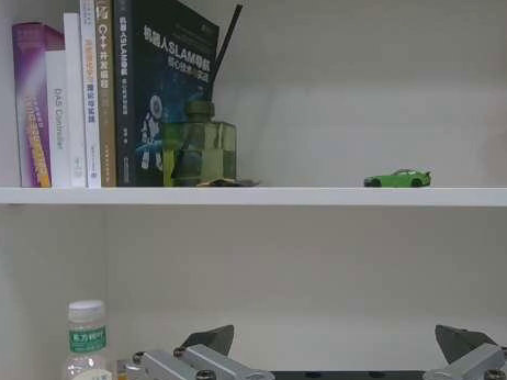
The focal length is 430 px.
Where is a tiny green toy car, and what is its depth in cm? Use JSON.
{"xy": [395, 178], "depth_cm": 52.8}
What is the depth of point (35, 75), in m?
0.535
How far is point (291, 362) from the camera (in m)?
0.717
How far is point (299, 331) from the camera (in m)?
0.712
